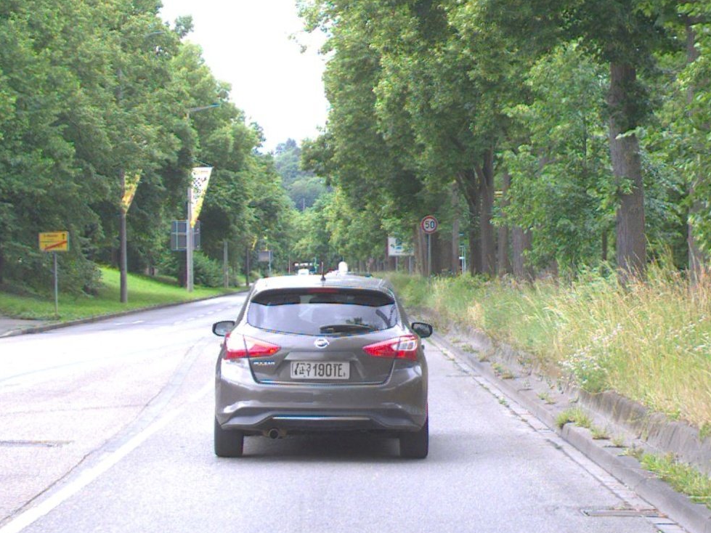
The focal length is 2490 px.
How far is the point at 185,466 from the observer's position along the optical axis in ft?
64.9

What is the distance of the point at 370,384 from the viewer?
1944cm

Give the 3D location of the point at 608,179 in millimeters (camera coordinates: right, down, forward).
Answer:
(4942, -1684, 48656)

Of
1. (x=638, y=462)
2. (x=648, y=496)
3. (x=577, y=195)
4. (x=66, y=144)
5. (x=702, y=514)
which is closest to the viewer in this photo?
(x=702, y=514)

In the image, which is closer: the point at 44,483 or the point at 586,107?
the point at 44,483

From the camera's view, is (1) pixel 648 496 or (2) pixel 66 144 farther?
(2) pixel 66 144

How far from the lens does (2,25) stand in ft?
252

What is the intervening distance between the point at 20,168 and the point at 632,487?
199 feet

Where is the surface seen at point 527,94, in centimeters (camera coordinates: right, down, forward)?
(372, -369, 5382)

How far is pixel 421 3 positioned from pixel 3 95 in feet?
85.4

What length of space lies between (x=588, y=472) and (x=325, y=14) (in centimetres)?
4712

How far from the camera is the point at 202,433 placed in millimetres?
23634

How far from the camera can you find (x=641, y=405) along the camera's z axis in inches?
900

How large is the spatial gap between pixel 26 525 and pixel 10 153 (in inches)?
2486

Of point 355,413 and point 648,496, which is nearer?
point 648,496

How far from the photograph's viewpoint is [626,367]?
81.2 ft

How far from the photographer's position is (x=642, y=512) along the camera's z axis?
52.7 ft

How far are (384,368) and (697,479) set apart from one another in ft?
13.0

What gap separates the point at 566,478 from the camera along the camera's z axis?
61.6 ft

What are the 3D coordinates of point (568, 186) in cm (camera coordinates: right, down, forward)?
(409, -153, 4776)

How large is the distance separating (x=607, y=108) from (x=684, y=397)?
1116 inches

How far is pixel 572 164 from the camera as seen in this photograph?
5614 cm

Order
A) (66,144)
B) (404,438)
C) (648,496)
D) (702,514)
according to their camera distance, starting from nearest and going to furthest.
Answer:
(702,514) → (648,496) → (404,438) → (66,144)
